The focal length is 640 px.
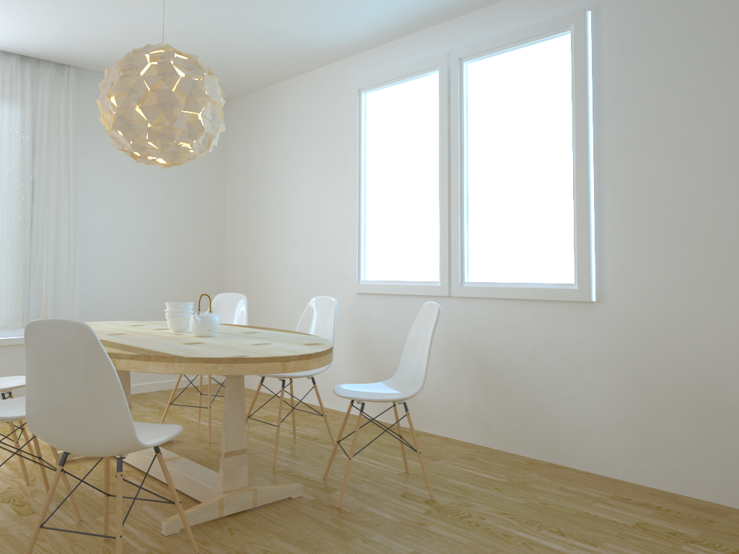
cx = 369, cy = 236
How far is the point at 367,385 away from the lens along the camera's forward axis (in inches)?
129

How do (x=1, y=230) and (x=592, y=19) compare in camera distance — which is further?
(x=1, y=230)

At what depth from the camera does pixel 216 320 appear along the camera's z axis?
3178 mm

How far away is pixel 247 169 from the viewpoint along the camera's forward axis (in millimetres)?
5901

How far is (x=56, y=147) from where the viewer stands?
16.6ft

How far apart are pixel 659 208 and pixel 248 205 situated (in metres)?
3.72

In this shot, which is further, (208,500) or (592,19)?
(592,19)

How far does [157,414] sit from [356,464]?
1919 millimetres

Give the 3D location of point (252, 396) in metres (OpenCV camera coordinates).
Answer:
(-0.98, 1.35, 5.39)

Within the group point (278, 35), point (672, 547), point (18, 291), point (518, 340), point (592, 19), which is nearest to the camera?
point (672, 547)

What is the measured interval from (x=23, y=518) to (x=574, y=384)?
271cm

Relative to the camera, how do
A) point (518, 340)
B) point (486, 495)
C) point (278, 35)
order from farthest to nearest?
1. point (278, 35)
2. point (518, 340)
3. point (486, 495)

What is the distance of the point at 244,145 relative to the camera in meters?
5.96

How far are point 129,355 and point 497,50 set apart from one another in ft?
8.89

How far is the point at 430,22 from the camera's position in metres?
4.22

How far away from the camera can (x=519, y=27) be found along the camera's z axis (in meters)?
3.79

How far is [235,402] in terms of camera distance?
111 inches

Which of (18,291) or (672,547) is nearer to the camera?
(672,547)

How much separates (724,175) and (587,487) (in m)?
1.62

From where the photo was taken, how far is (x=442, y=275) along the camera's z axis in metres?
4.09

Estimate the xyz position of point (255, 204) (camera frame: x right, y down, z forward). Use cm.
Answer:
(-103, -29, 578)

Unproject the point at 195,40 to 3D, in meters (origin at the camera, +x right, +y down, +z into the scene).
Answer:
(-1.25, -1.41, 4.56)

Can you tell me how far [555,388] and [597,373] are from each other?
274mm
